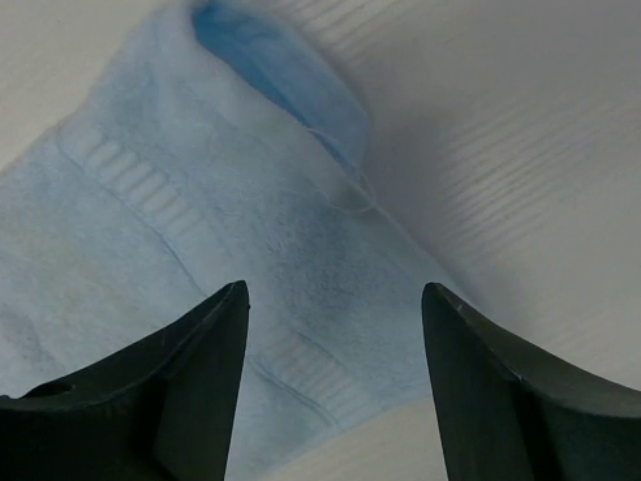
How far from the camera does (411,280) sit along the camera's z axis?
0.642ft

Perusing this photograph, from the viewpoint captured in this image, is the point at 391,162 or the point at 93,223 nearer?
the point at 391,162

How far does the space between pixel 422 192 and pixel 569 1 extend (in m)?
0.076

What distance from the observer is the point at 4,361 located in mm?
233

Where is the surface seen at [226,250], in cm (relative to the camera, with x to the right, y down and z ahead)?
(-3.6, 0.4, 20.0)

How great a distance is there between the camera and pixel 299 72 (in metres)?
0.171

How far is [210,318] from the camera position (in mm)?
112

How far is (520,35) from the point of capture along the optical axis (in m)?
0.161

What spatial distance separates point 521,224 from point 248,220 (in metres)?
0.101

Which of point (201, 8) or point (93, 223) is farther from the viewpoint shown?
point (93, 223)

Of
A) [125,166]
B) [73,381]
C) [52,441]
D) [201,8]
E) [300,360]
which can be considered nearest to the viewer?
[52,441]

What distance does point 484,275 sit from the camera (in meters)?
0.191

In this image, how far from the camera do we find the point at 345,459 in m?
0.230

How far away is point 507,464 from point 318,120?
0.419 feet

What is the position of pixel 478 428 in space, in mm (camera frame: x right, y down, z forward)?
(28, 33, 90)

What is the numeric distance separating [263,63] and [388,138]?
0.049 meters

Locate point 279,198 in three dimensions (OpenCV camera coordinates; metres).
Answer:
(-0.015, -0.015, 0.190)

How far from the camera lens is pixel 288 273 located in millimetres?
200

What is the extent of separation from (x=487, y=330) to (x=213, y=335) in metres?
0.057

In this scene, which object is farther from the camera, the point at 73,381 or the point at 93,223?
the point at 93,223

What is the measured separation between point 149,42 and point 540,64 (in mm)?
131

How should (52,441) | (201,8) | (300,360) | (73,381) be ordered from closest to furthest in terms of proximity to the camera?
(52,441) → (73,381) → (201,8) → (300,360)

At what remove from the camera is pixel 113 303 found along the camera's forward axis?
0.215 m
